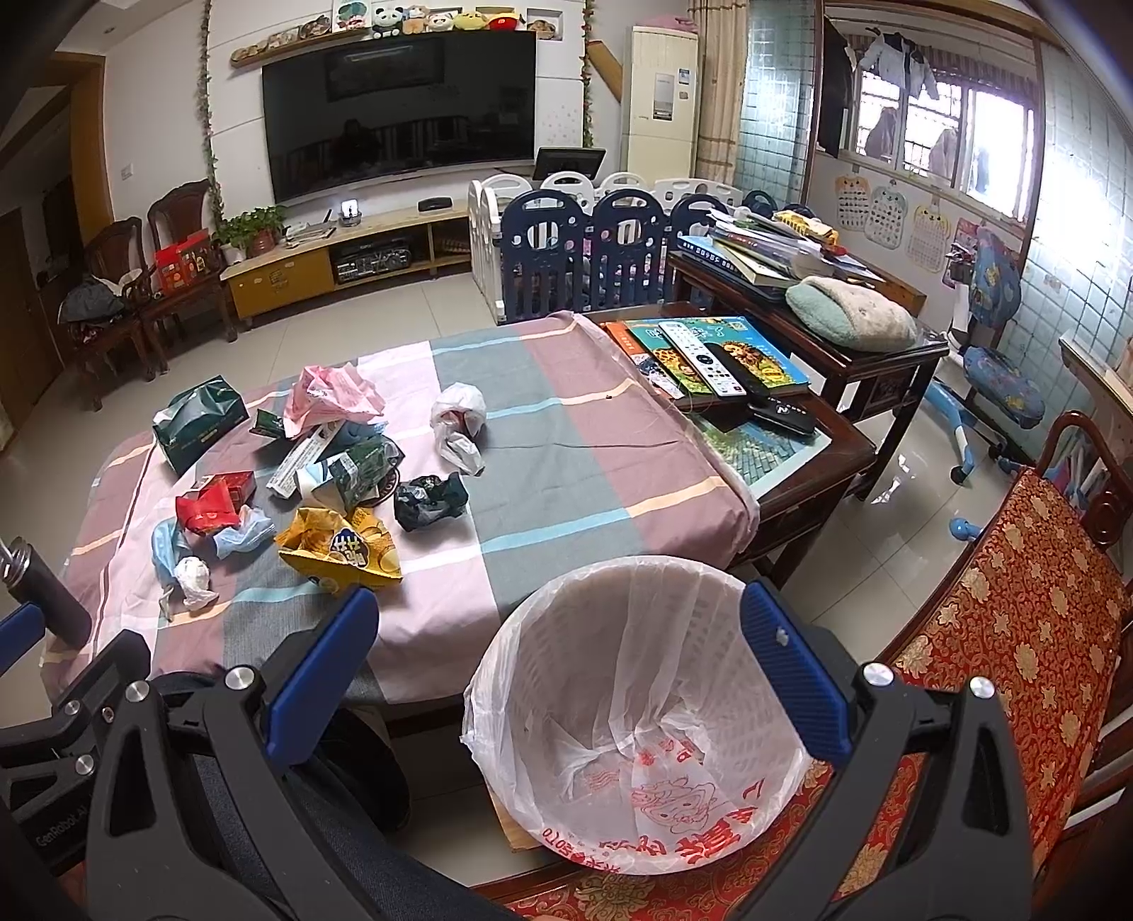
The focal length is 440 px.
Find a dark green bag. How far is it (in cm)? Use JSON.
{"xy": [198, 417], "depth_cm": 48.2}
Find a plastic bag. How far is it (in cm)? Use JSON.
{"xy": [458, 414], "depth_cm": 49.3}
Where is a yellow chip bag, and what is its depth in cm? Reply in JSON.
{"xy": [340, 551], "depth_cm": 35.4}
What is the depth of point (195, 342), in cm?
194.0
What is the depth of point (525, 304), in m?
1.760
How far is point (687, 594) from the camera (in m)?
0.391
